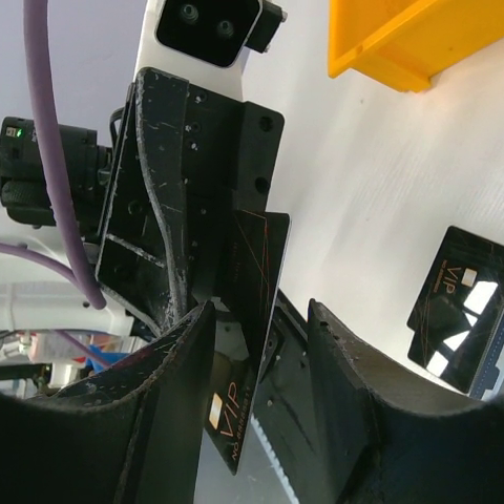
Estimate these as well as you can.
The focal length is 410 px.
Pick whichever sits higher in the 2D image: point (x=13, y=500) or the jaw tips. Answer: the jaw tips
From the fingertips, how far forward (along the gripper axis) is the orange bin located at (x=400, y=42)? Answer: 21.4 centimetres
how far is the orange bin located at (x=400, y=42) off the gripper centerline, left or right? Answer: right: 9.4 centimetres
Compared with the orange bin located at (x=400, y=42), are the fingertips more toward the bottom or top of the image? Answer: bottom
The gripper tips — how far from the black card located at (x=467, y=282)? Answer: 19.3 centimetres
